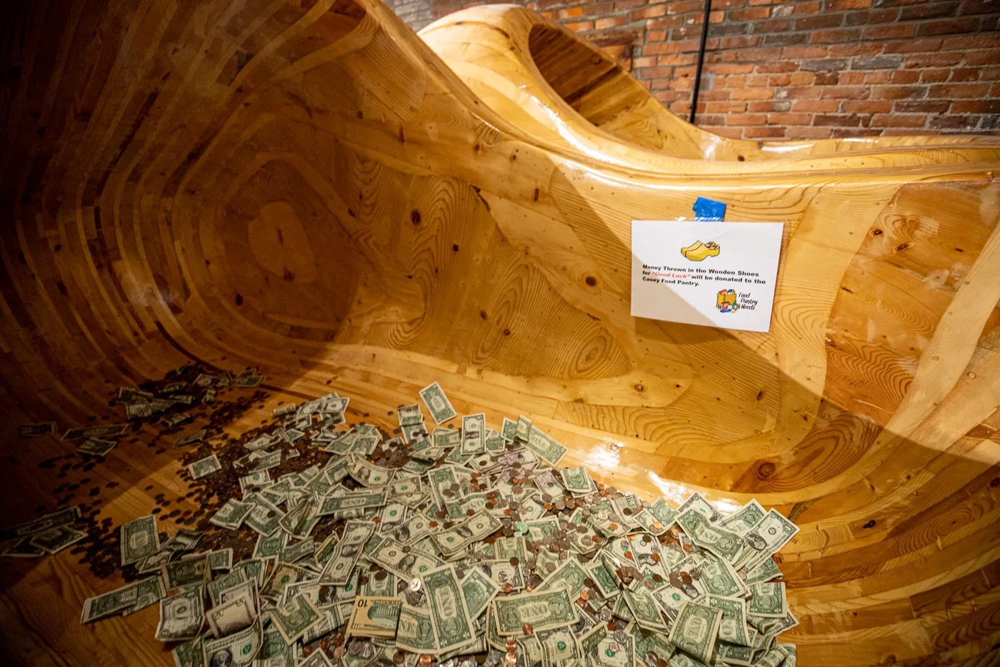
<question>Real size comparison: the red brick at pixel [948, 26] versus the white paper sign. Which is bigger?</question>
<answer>Probably the white paper sign.</answer>
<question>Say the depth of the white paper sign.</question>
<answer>0.94 metres from the camera.</answer>
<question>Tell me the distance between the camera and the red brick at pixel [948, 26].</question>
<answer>The red brick at pixel [948, 26] sits about 1.90 metres away.</answer>
